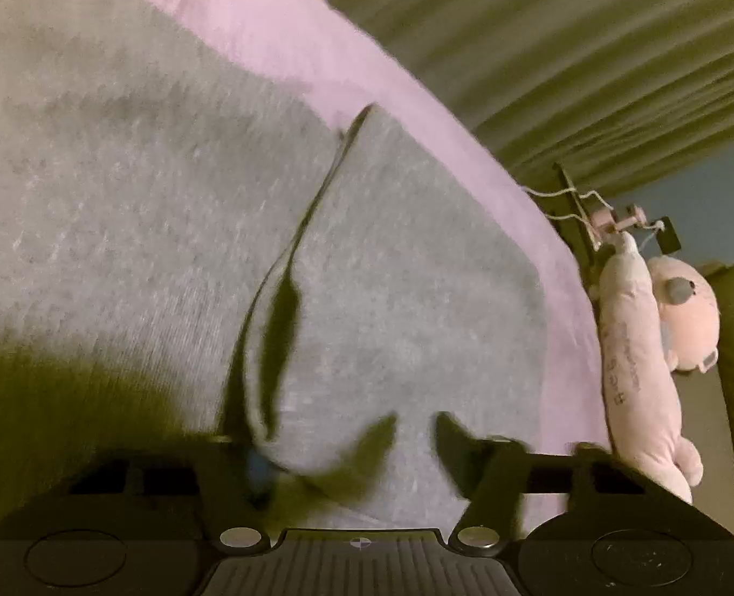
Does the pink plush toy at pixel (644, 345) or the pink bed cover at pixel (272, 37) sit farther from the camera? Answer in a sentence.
My answer is the pink plush toy.

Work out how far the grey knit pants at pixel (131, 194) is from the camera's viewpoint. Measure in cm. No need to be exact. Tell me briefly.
Close to 12 cm.

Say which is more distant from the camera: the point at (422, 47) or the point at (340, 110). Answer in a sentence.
I'd go with the point at (422, 47).

